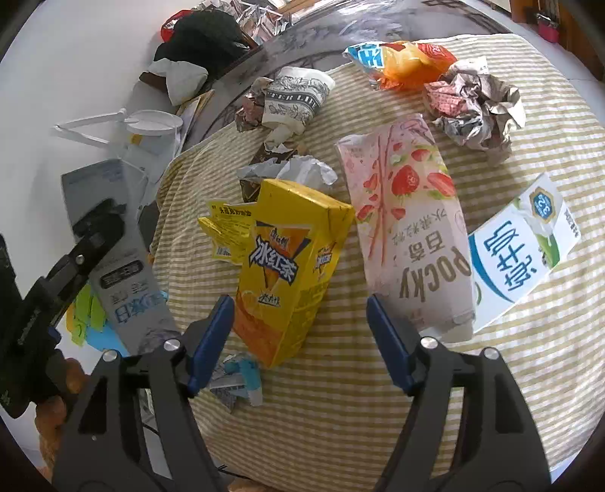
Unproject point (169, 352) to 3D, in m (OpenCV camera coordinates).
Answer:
(-0.046, 0.040, 0.065)

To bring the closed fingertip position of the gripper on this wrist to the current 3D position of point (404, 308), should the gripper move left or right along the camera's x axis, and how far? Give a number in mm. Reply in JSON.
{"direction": "right", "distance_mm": 50}

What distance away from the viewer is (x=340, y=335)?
0.557 ft

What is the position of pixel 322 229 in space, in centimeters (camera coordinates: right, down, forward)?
(1.3, -0.4, 13.4)

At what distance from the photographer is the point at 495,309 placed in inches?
3.53

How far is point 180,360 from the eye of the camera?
2.57 inches

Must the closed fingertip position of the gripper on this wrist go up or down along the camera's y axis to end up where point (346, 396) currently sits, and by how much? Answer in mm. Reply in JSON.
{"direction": "down", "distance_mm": 89}

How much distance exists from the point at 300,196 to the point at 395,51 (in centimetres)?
16.5

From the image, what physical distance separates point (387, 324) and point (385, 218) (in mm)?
67

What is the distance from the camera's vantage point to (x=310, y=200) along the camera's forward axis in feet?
0.439

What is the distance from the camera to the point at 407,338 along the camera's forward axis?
0.246 feet

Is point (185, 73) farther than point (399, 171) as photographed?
Yes

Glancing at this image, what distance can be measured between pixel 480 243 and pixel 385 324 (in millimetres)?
74

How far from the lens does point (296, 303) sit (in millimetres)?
143

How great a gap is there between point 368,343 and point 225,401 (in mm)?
156

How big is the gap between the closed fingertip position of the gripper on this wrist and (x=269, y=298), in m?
0.032

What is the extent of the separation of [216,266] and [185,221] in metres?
0.131

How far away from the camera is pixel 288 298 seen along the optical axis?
14.4 centimetres

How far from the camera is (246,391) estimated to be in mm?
171

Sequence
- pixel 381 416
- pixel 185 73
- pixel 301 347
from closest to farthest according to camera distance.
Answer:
pixel 381 416 → pixel 301 347 → pixel 185 73

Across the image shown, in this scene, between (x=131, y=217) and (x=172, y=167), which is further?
(x=172, y=167)

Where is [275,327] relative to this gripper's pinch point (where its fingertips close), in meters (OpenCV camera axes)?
(-0.018, 0.024, 0.019)

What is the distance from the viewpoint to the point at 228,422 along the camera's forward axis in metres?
0.195

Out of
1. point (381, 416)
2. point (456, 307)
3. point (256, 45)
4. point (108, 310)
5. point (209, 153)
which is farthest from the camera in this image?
point (256, 45)

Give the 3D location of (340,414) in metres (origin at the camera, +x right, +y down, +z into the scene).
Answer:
(0.032, 0.143, 0.147)

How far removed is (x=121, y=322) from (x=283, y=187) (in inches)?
5.74

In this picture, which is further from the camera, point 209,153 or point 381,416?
point 209,153
